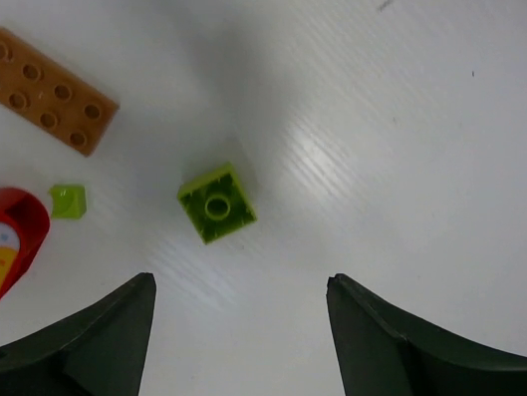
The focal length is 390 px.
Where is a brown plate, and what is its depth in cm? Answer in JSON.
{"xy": [43, 90], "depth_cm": 19.0}
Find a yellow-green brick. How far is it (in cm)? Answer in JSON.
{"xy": [216, 202], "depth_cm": 21.2}
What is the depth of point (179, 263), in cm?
24.0
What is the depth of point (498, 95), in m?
0.211
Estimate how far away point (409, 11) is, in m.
0.193
